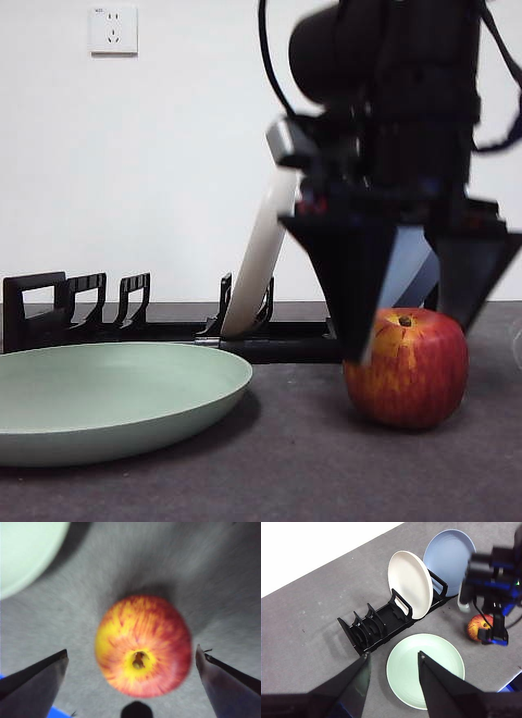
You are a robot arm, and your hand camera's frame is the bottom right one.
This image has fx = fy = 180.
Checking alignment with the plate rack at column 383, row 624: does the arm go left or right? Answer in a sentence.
To line up with the plate rack at column 383, row 624, the gripper must shift left.
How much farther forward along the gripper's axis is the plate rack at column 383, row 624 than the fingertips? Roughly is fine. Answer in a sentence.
In the gripper's forward direction, the gap from the tips to the plate rack at column 383, row 624 measures 0.38m.
